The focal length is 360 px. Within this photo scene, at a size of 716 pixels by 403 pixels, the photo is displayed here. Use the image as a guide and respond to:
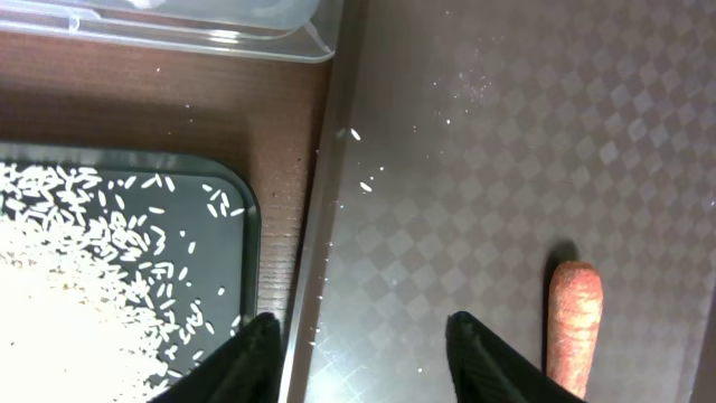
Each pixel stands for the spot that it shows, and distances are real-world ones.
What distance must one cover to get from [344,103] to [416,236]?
81 millimetres

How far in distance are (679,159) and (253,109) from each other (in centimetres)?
26.9

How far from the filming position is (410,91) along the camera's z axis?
0.192 m

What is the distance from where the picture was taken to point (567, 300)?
207mm

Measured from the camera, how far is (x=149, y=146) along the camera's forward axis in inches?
6.70

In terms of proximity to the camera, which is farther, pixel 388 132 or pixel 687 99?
pixel 687 99

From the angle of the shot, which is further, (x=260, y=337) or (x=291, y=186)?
(x=291, y=186)

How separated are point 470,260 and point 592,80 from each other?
0.131 m

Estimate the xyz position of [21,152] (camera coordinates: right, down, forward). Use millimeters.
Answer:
(-148, -22, 157)

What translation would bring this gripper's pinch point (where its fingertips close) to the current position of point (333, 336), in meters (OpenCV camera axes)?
(-0.014, 0.038, 0.100)

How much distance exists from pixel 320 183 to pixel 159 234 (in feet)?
0.264

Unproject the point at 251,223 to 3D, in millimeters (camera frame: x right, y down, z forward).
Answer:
(-55, 10, 180)

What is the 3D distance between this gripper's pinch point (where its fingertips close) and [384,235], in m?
0.103

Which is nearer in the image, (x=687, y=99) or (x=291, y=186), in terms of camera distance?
(x=291, y=186)

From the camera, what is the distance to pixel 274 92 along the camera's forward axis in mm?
180

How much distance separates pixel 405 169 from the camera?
0.195 meters

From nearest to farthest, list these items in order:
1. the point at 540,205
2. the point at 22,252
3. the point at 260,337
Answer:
the point at 260,337 → the point at 22,252 → the point at 540,205

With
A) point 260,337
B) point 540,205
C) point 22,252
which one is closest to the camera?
point 260,337

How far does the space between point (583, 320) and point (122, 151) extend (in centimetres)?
25.5

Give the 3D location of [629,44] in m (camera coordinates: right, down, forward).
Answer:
(0.164, -0.097, 0.220)

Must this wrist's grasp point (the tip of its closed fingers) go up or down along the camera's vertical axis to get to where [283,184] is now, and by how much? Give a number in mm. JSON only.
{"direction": "up", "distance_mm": 43}

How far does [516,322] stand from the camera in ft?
0.718

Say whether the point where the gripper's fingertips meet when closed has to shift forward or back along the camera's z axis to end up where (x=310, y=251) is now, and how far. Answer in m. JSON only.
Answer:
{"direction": "forward", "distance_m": 0.093}

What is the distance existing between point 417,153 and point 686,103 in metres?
0.188

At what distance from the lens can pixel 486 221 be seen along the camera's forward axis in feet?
0.684

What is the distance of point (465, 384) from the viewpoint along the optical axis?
8.1cm

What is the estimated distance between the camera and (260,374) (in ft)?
0.257
